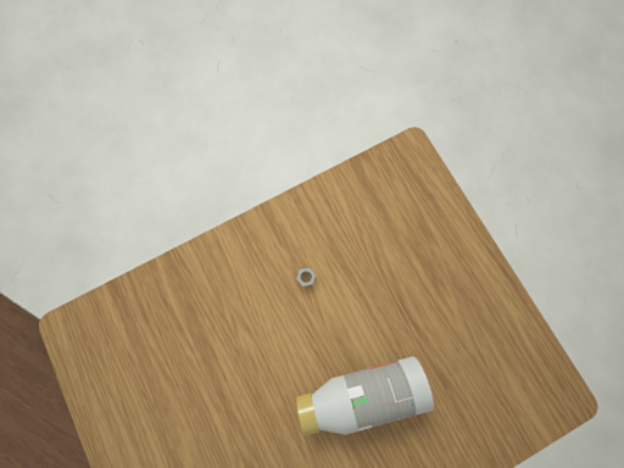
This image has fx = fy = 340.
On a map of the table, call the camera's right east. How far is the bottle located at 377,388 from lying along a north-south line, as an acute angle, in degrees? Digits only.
76

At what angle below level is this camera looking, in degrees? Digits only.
80

